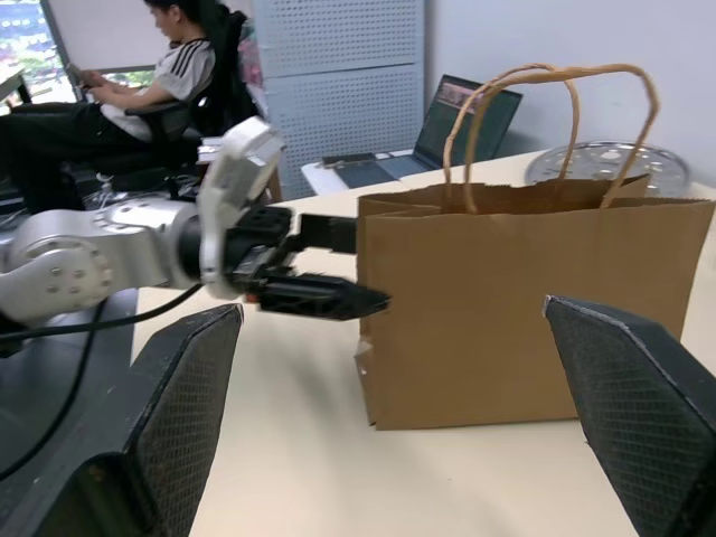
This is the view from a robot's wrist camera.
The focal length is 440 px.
Give me the range from the camera to the point at (151, 477). Answer in a sentence.
The distance between the lens and the point at (151, 477) is 60 millimeters.
Range to the point at (170, 359)? Tell me briefly.
The point at (170, 359) is at a depth of 71 millimeters.
What's the depth to the point at (189, 518)? Answer in a sentence.
From the lens, the point at (189, 518) is about 72 millimeters away.
Estimate depth: the point at (143, 272). Answer in a sentence.
Along the camera's viewing axis, the point at (143, 272) is 284 millimeters out.
distance camera the point at (223, 177)
Answer in a sentence.
The range from the camera to the point at (223, 177) is 258 millimeters.
Between the point at (223, 177) and the point at (170, 359), what's the distance? Answer in a sentence.
distance from the point at (223, 177) to the point at (170, 359) is roughly 204 millimeters
If you stretched a string from the point at (319, 341) straight to the point at (189, 518), how long would it be? Answer in a sentence.
distance from the point at (319, 341) to the point at (189, 518) is roughly 330 millimeters
What's the difference between how far the point at (319, 341) is and how far the point at (238, 131) is from the camera? Answer in a sentence.
The depth of the point at (319, 341) minus the depth of the point at (238, 131) comes out to 149 millimeters.
